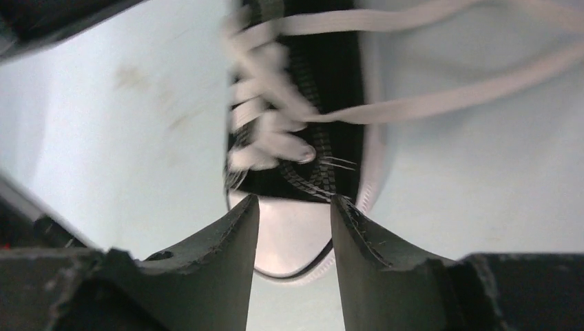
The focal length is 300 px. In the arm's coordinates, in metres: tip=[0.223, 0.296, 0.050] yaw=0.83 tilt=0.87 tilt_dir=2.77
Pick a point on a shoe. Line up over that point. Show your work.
Shoe: pixel (309, 115)
Where the gripper would land: (311, 192)
Gap right in the picture ≈ 0.001 m
Gap up in the picture ≈ 0.044 m
Picture right, in the arm's axes = (cos(yaw), sin(yaw)) = (cos(0.83), sin(0.83)) = (0.675, 0.738)
Picture up, in the arm's axes = (-sin(yaw), cos(yaw)) = (-0.738, 0.675)
Move = gap right × picture right + gap up × picture up = 0.001 × (0.675, 0.738) + 0.044 × (-0.738, 0.675) = (-0.032, 0.030) m
New position = tip + move = (0.223, 0.296) + (-0.032, 0.030) = (0.191, 0.326) m
Distance to move = √((-0.032)² + 0.030²) = 0.044 m
Lined up before the move (within 0.02 m)? 0.044 ≥ 0.02, so no
